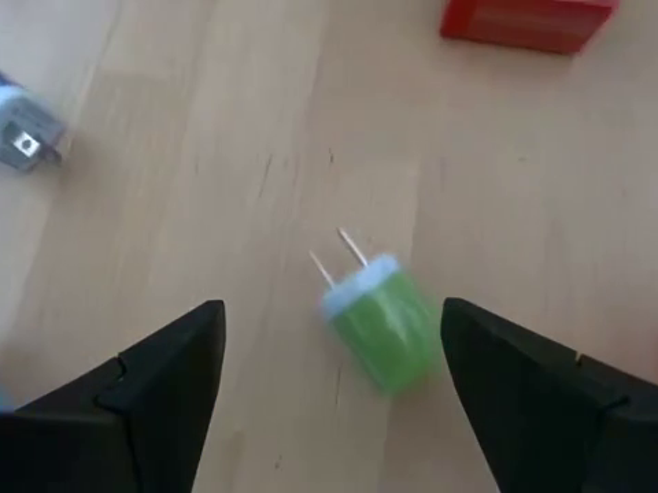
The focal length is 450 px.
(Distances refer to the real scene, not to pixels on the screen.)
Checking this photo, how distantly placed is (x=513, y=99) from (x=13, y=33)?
21.6 cm

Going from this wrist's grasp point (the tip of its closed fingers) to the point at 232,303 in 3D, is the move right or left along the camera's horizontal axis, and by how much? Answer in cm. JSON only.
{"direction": "left", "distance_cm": 3.7}

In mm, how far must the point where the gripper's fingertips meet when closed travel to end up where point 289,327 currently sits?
49

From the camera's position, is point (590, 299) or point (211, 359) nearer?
point (211, 359)

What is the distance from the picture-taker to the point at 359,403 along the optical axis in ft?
0.49

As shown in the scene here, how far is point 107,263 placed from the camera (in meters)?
0.16

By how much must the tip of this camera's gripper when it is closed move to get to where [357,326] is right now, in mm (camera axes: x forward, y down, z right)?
(19, 5, 5)

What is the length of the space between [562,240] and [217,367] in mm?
128

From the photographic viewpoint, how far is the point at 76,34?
0.613ft

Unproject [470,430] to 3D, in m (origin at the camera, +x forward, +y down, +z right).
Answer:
(0.147, 0.060, 0.045)

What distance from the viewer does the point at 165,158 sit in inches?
6.76

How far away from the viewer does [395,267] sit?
131 mm

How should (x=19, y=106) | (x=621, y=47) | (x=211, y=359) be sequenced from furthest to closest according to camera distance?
(x=621, y=47) > (x=19, y=106) > (x=211, y=359)

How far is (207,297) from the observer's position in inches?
6.21

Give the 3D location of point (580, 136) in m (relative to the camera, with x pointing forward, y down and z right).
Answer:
(0.172, -0.041, 0.093)

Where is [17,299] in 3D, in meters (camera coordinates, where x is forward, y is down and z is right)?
(0.158, 0.020, -0.117)

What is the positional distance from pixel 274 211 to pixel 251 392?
6.5 cm

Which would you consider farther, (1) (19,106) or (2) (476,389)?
(1) (19,106)

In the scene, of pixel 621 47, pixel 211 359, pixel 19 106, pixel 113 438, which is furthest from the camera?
pixel 621 47

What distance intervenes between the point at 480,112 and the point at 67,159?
165 mm

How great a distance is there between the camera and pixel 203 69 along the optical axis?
18.1cm

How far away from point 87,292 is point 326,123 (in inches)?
4.38

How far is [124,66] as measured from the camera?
18.2cm

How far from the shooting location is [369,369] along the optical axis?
133mm

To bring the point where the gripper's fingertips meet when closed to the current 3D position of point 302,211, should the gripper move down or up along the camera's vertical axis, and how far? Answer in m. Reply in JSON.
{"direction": "up", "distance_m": 0.031}

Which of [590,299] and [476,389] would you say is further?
[590,299]

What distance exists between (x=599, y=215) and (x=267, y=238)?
0.12 m
